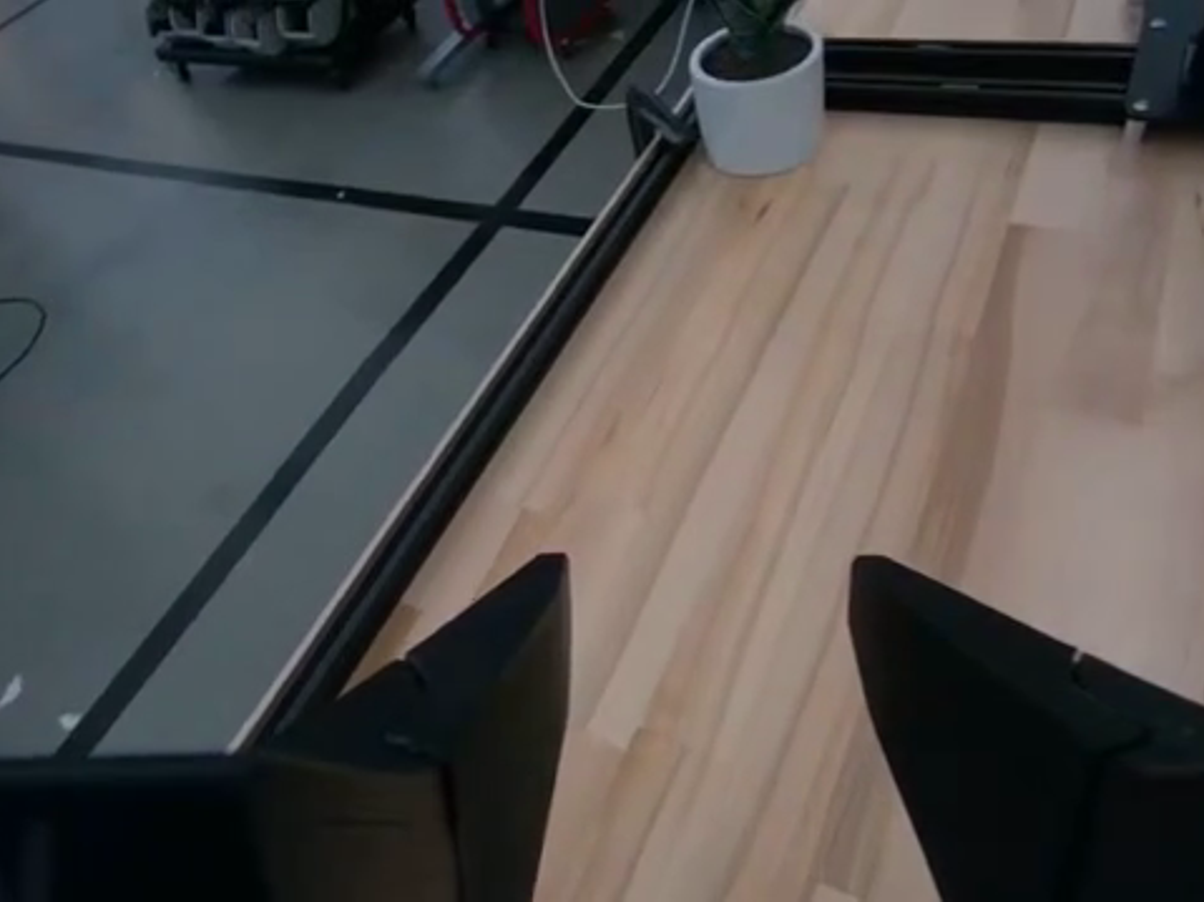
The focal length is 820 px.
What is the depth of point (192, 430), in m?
1.862
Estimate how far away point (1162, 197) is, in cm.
51.5
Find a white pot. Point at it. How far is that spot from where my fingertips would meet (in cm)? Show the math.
Where the fingertips would meet: pixel (716, 600), depth ≈ 11.0 cm
White pot: pixel (762, 119), depth ≈ 57.6 cm
Forward = object depth − fingertip depth = 57.6 − 11.0 = 46.6 cm
Right of the fingertips ≈ 7.6 cm
Down from the fingertips ≈ -26.0 cm
Distance = √(forward² + right² + down²) = √(46.6² + 7.6² + (-26.0)²) = 53.9 cm
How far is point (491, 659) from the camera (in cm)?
7.4
